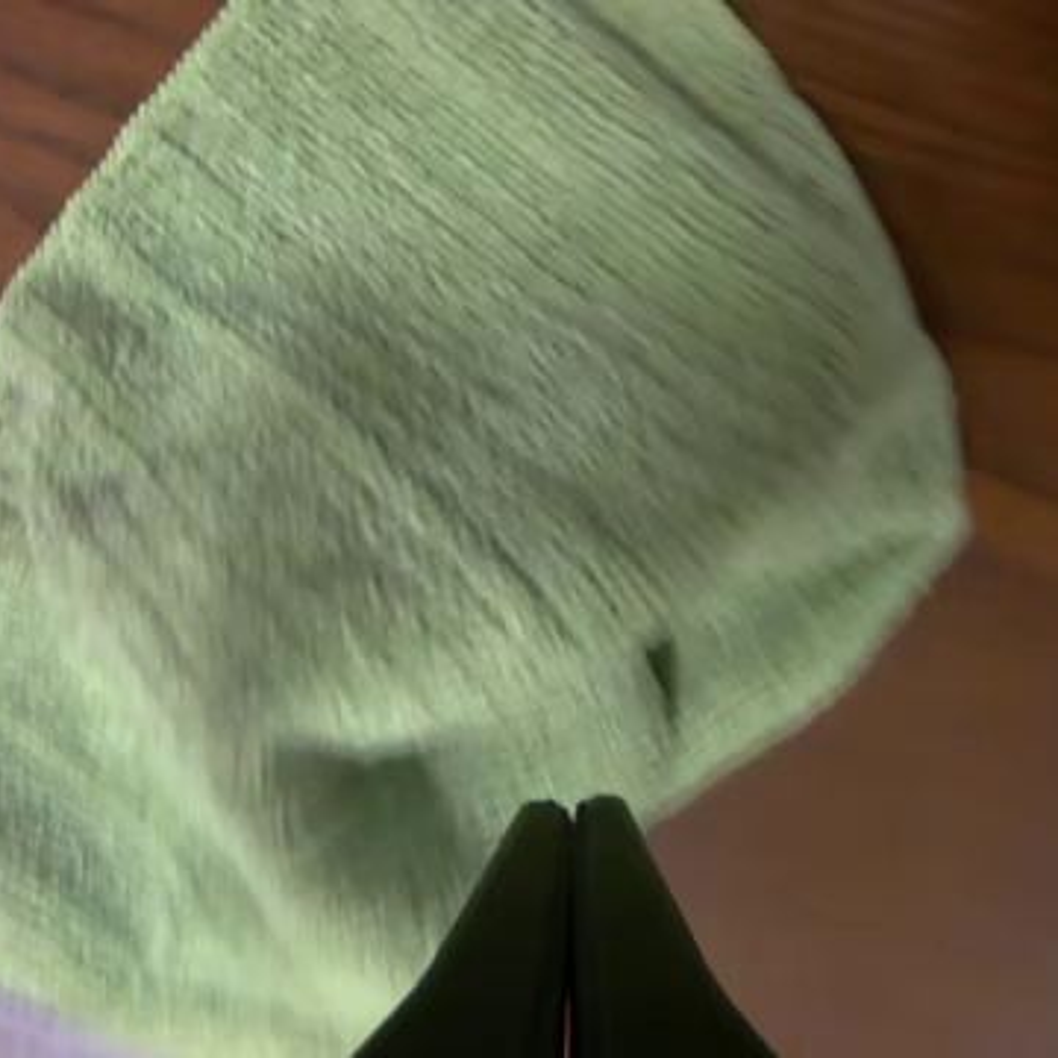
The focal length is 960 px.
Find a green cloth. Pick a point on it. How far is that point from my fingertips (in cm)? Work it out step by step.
Where the fingertips would meet: pixel (565, 875), depth ≈ 9.5 cm
Green cloth: pixel (430, 515), depth ≈ 20.1 cm
Forward = object depth - fingertip depth = 20.1 - 9.5 = 10.6 cm
Right of the fingertips ≈ -2.9 cm
Down from the fingertips ≈ -3.7 cm
Distance = √(forward² + right² + down²) = √(10.6² + (-2.9)² + (-3.7)²) = 11.6 cm
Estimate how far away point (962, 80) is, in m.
0.200
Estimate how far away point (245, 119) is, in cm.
19.5
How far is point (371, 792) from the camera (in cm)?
20.7
